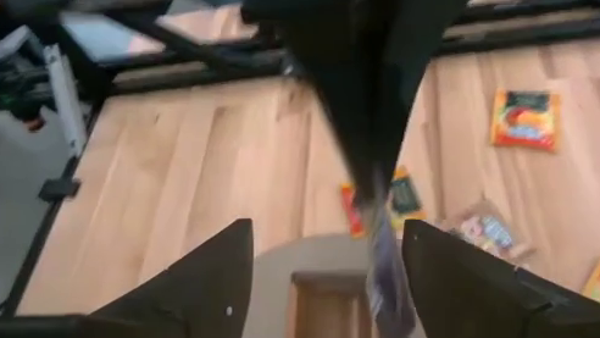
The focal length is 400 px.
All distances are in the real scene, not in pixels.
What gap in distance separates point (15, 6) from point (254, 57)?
18.77 inches

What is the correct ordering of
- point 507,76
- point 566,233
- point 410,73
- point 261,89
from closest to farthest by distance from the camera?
point 410,73 < point 566,233 < point 507,76 < point 261,89

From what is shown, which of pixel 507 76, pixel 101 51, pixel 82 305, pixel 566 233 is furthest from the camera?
pixel 101 51

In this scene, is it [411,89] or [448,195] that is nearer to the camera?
[411,89]

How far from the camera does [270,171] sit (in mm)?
472

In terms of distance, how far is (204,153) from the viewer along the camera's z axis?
20.08 inches

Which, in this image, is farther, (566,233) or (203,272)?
(566,233)

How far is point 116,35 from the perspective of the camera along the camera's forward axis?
0.688 meters

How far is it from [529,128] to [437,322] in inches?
16.04

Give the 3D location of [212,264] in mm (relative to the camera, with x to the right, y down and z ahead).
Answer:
(-17, 18, 75)

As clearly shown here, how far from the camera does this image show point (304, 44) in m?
0.111

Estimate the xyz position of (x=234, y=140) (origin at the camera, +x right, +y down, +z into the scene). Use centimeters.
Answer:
(-8.5, -3.6, 51.0)

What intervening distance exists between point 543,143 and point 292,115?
11.23 inches

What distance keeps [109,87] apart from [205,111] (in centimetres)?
18.2

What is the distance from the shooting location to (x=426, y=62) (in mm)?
119

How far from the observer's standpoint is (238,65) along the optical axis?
54.7 cm

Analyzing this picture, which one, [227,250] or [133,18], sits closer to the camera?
[227,250]

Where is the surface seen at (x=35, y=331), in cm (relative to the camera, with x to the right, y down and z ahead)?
(-2.3, 1.4, 3.4)

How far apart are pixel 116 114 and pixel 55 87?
0.086 metres

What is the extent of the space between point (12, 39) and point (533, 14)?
1291 millimetres

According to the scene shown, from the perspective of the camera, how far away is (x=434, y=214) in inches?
15.66

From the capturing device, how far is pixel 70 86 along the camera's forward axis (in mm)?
553

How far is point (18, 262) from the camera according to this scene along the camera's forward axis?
1.701ft
